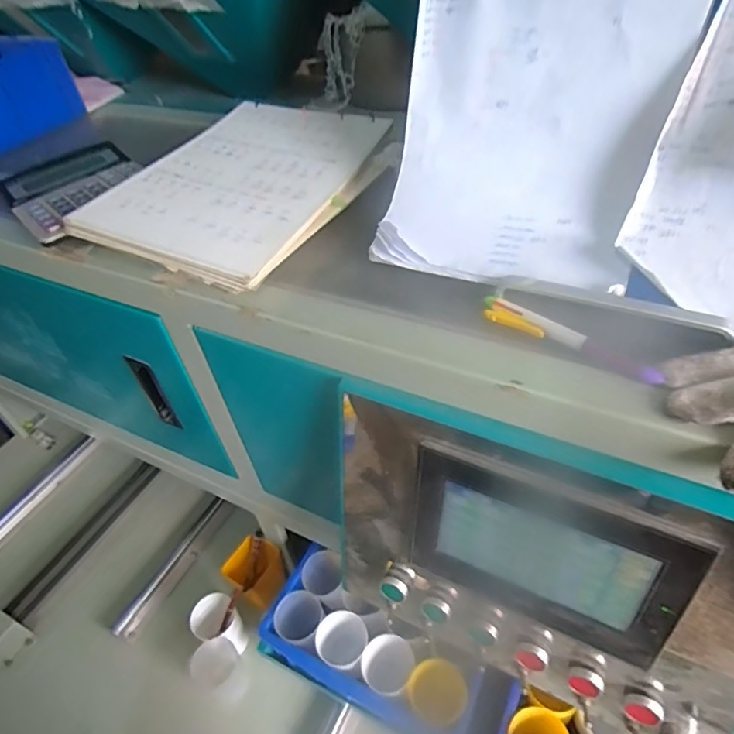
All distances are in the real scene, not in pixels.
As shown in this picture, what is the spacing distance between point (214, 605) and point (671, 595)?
0.623m

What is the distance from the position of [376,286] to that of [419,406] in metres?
0.122

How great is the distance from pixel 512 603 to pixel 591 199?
13.40 inches

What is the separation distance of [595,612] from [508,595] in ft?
0.230

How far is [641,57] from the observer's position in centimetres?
38.3

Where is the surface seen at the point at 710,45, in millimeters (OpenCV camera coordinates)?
(238, -223, 361)

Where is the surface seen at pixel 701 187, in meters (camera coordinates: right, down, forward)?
(0.240, -0.128, 0.373)

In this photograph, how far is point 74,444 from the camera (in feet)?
3.594

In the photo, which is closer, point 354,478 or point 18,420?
point 354,478

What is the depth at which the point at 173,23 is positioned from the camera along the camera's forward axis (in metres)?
0.717

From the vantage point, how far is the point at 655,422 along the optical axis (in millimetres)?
317

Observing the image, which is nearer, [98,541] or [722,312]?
[722,312]

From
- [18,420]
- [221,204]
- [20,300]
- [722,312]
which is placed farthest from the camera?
[18,420]

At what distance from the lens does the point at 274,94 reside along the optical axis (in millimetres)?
818

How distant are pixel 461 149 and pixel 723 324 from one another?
0.818 ft

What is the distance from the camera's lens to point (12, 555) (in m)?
0.984

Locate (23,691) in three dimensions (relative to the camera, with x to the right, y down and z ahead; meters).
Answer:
(-0.529, 0.501, 0.803)

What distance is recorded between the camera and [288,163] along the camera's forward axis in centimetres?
56.3

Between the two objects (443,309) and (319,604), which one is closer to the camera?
(443,309)

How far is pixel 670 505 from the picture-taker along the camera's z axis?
0.331 m

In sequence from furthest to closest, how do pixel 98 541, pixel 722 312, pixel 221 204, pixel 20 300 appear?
1. pixel 98 541
2. pixel 20 300
3. pixel 221 204
4. pixel 722 312

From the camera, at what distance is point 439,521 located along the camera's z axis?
430 mm

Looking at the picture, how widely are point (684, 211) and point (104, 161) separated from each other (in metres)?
0.629
